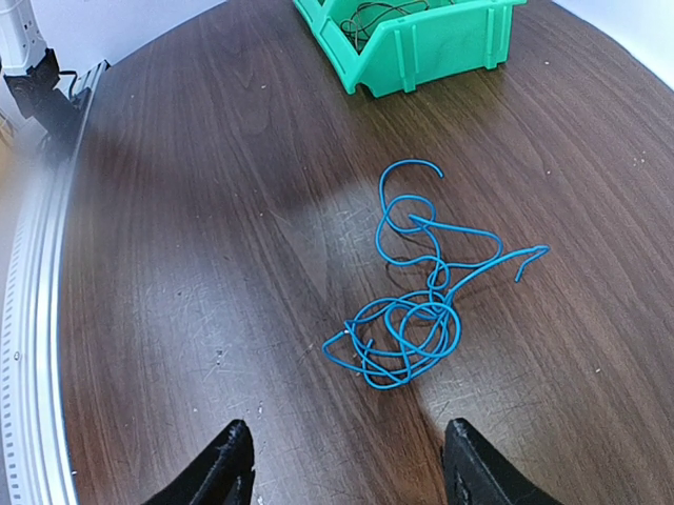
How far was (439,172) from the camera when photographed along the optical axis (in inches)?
10.13

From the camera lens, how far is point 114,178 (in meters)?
0.351

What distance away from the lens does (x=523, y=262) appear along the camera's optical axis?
214 millimetres

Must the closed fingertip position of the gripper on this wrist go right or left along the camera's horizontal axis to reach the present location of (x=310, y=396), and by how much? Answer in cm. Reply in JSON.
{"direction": "left", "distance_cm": 2.1}

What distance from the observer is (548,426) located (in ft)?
0.544

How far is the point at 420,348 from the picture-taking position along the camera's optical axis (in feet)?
0.641

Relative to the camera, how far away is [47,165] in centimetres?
42.5

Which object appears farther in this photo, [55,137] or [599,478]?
[55,137]

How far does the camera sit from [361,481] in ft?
0.578

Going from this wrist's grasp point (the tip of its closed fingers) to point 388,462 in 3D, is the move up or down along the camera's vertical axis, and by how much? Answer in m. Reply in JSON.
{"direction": "down", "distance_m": 0.067}

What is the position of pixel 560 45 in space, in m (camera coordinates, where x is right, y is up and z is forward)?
(0.245, 0.229, 0.303)

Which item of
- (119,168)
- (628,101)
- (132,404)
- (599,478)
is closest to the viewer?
(599,478)

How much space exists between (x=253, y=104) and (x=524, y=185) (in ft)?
0.895

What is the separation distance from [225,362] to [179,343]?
0.145 ft

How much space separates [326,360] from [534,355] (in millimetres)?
127

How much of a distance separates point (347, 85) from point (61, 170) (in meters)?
0.431

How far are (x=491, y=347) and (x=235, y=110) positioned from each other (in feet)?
1.069

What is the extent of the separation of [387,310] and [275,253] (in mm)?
92

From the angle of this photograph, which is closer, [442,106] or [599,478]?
[599,478]

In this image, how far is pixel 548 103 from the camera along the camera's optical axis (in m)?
0.268

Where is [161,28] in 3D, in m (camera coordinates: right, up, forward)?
(-0.369, 0.452, 0.568)

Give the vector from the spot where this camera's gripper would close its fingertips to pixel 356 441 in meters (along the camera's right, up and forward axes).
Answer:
(0.007, -0.057, 0.096)

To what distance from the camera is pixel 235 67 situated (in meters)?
0.394

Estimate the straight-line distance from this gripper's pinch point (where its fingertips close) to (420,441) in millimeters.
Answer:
112

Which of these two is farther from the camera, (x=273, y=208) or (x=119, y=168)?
(x=119, y=168)

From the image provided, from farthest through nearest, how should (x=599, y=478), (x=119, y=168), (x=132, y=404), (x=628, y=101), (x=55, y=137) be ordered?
1. (x=55, y=137)
2. (x=119, y=168)
3. (x=628, y=101)
4. (x=132, y=404)
5. (x=599, y=478)

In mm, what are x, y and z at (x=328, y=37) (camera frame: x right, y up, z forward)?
(-14, 213, 314)
